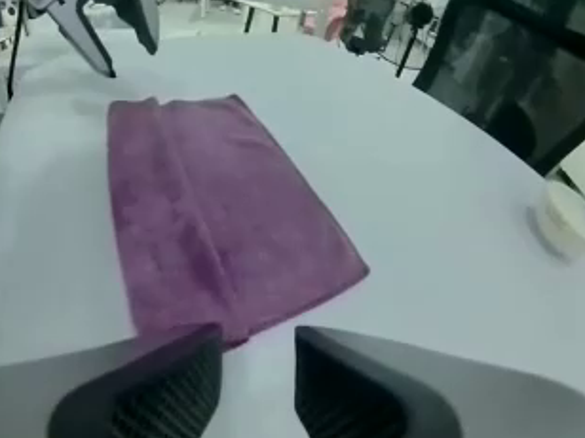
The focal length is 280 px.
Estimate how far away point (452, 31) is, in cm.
68.5
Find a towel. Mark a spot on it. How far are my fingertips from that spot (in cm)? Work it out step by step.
Where the fingertips would meet: at (240, 315), depth: about 10.7 cm
Towel: at (228, 239), depth: about 21.5 cm
Ahead = object depth - fingertip depth = 21.5 - 10.7 = 10.8 cm
Right of the fingertips: about -1.5 cm
Down from the fingertips: about -0.8 cm
Straight-line distance = sqrt(ahead^2 + right^2 + down^2) = sqrt(10.8^2 + (-1.5)^2 + (-0.8)^2) = 10.9 cm
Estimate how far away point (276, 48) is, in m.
0.555
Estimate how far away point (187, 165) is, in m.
0.270
